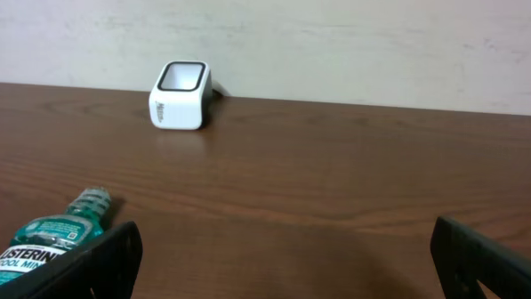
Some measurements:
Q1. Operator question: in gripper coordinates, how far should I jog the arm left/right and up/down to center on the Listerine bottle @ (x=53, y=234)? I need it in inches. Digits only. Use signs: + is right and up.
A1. (-7.6, -4.0)

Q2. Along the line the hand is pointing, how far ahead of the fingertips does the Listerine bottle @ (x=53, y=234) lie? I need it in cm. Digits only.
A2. 11.4

